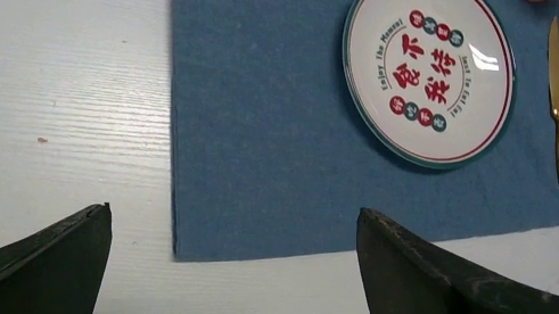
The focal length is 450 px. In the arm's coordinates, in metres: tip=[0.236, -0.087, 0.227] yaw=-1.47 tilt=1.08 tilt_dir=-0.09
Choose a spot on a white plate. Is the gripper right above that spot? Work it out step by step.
White plate: pixel (429, 64)
Where the gripper would land: (151, 228)
Gap right in the image ≈ 0.264 m
Gap up in the image ≈ 0.164 m
Image right, in the arm's axes = (cos(yaw), sin(yaw)) = (cos(-1.47), sin(-1.47)) = (0.101, -0.995)
Image up, in the arm's axes = (-sin(yaw), cos(yaw)) = (0.995, 0.101)
Move = gap right · image right + gap up · image up = 0.264 · (0.101, -0.995) + 0.164 · (0.995, 0.101) = (0.190, -0.246) m
Goal = tip + move = (0.236, -0.087) + (0.190, -0.246) = (0.426, -0.333) m
Length of the move = √(0.190² + (-0.246)²) = 0.311 m
Lined up (within 0.02 m)? 0.311 ≥ 0.02, so no
